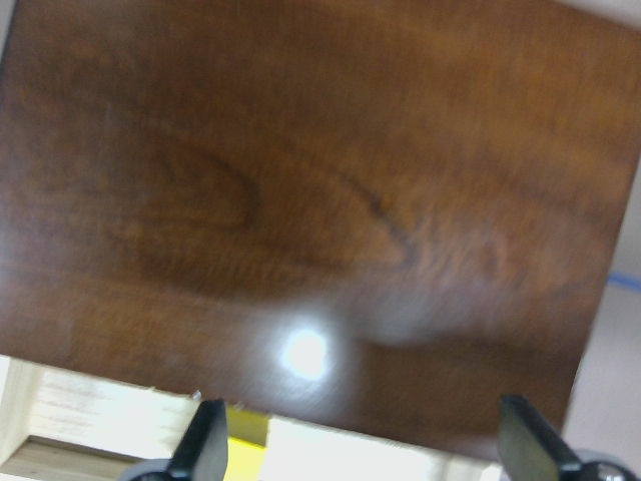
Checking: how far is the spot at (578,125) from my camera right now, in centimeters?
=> The spot at (578,125) is at a depth of 27.0 centimeters.
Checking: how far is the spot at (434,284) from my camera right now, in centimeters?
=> The spot at (434,284) is at a depth of 26.6 centimeters.
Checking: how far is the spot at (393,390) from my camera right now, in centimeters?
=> The spot at (393,390) is at a depth of 26.6 centimeters.
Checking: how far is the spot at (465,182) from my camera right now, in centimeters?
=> The spot at (465,182) is at a depth of 26.6 centimeters.
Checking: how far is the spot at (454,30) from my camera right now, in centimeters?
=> The spot at (454,30) is at a depth of 26.3 centimeters.
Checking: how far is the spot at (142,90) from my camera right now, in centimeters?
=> The spot at (142,90) is at a depth of 24.9 centimeters.
